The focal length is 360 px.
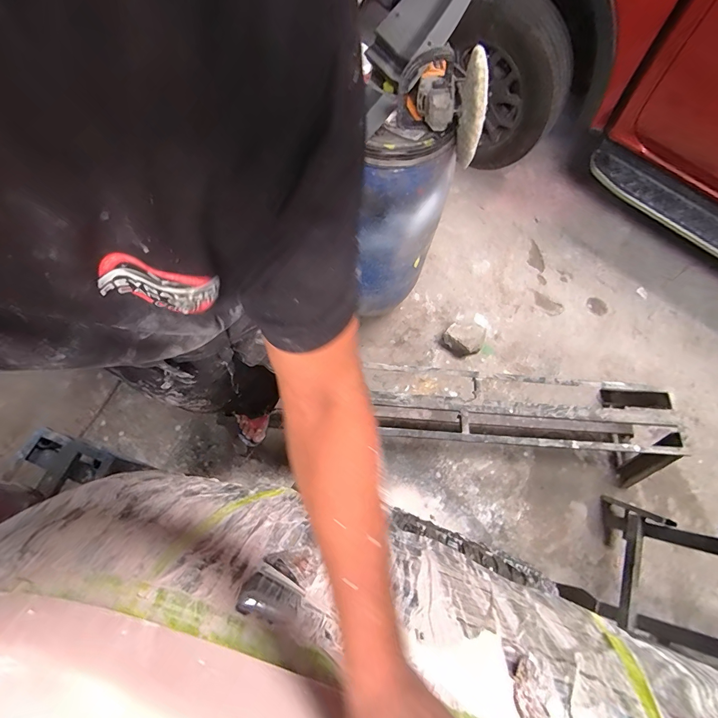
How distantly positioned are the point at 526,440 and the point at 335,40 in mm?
1355

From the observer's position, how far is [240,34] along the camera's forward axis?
0.14m

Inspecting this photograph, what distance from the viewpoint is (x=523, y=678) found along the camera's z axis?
1.233 feet

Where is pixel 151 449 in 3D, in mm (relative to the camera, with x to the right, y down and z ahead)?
(-868, 379, 1526)

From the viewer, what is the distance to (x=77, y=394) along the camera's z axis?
62.93 inches

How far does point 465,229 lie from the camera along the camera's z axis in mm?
1969

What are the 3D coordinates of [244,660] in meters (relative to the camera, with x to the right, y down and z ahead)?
(-0.101, 0.266, 0.321)

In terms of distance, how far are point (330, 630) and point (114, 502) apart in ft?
1.28

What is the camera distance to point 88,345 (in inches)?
12.20

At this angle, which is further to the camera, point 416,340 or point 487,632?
point 416,340

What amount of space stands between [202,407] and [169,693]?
0.59 metres

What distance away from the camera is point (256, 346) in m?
0.68

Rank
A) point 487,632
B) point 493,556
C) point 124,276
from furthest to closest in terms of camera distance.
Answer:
point 493,556 → point 487,632 → point 124,276

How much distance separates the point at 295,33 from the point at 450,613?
54.4 centimetres

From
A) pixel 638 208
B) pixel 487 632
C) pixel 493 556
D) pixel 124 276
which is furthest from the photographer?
pixel 638 208

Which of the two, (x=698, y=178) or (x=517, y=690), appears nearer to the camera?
(x=517, y=690)

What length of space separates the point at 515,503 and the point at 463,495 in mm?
211

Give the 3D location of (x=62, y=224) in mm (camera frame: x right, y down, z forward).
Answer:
(-139, -63, 171)

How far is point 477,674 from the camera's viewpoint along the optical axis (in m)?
0.37

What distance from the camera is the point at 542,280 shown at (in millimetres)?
1878

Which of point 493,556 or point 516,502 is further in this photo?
point 516,502

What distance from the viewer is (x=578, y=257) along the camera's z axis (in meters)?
1.91

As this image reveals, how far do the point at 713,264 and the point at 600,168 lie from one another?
2.143 ft
